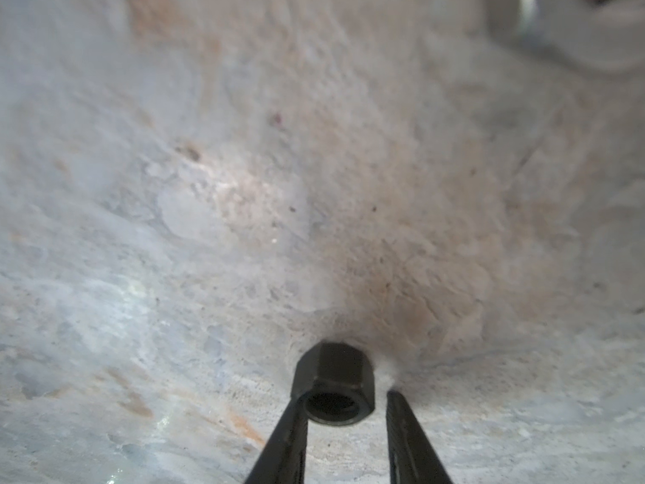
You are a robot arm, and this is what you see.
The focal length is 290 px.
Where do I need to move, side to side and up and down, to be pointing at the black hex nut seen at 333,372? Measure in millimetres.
left: 2 millimeters, up: 25 millimeters
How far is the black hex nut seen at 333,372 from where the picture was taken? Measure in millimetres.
78 millimeters
